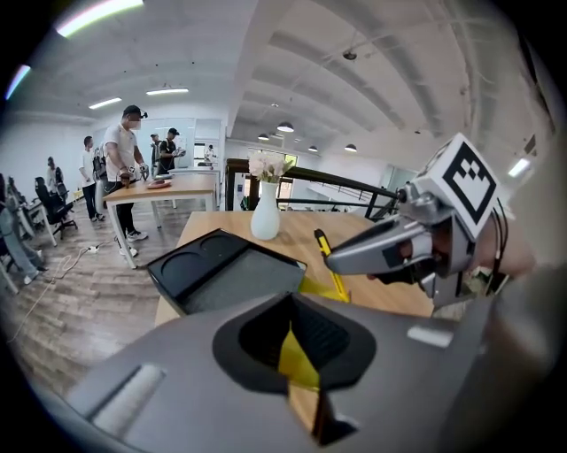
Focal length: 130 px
From where the picture was taken, the point at [203, 186] is about 1.036 metres away.
Of the two, the point at [313, 259] and the point at [355, 124], the one nearest the camera is the point at [313, 259].
Comparing the point at [368, 160] with the point at [400, 239], the nearer to the camera is the point at [400, 239].
Relative to the camera, the point at [267, 105] sits at a depth of 3.930 metres.
Judging by eye, the point at [229, 280] is 0.220 metres from the camera.
